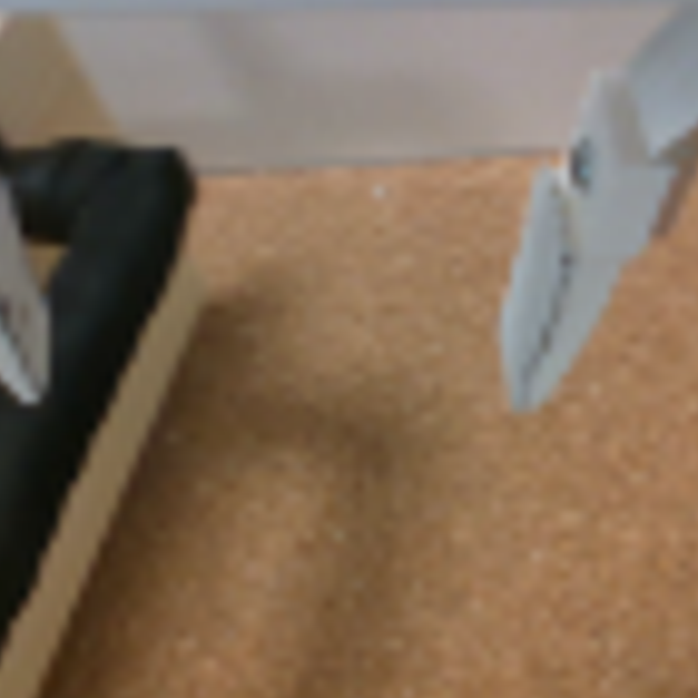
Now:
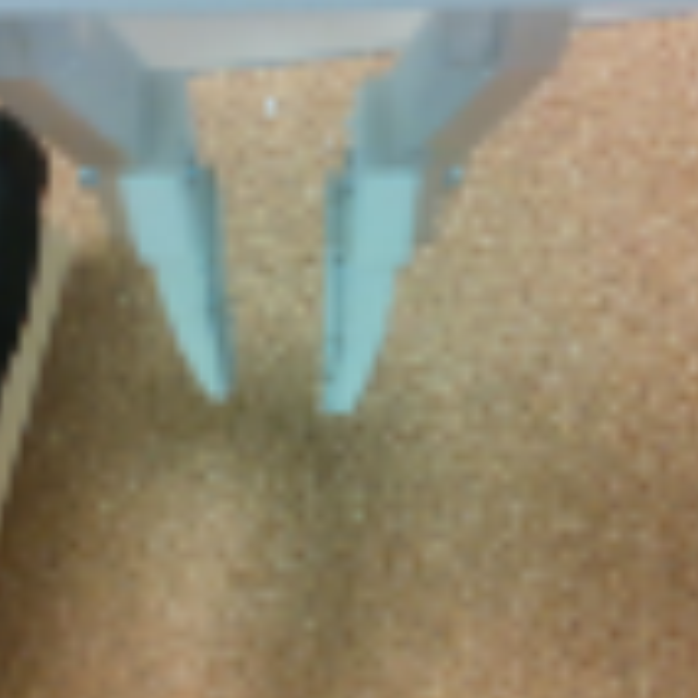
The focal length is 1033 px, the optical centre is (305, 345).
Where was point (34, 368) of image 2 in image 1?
[162, 383]
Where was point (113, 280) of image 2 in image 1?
[236, 319]
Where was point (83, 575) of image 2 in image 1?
[186, 539]
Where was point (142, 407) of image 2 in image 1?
[247, 416]
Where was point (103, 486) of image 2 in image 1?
[209, 474]
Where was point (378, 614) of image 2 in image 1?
[416, 584]
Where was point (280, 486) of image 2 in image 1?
[349, 482]
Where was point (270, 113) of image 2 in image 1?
[376, 198]
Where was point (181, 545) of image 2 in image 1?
[265, 522]
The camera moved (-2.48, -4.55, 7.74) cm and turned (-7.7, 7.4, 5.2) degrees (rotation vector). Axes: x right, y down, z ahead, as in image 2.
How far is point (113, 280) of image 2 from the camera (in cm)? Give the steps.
Match in image 1: (236, 319)
Lens distortion: small
With the camera's turn undone = (236, 319) rotated by (7.7, -7.4, -5.2) degrees = (90, 190)
Shift in y = 190 - 280 = -90 px
Pixels from centre = 190 - 345 = -155 px
Depth = (focal length × move down - pixels from centre × move ahead) / shift = (1033 × (-4.55) - (-155) × 7.74) / (-90) = (-4700.15 - (-1199.7)) / (-90) = -3500.45 / (-90) = 38.9 cm
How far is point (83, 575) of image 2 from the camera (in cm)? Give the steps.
Match in image 1: (186, 539)
Lens distortion: small
With the camera's turn undone = (186, 539) rotated by (7.7, -7.4, -5.2) degrees = (63, 417)
Shift in y = 417 - 575 = -158 px
Pixels from centre = 417 - 345 = 72 px
Depth = (focal length × move down - pixels from centre × move ahead) / shift = (1033 × (-4.55) - 72 × 7.74) / (-158) = (-4700.15 - 557.28) / (-158) = -5257.43 / (-158) = 33.3 cm
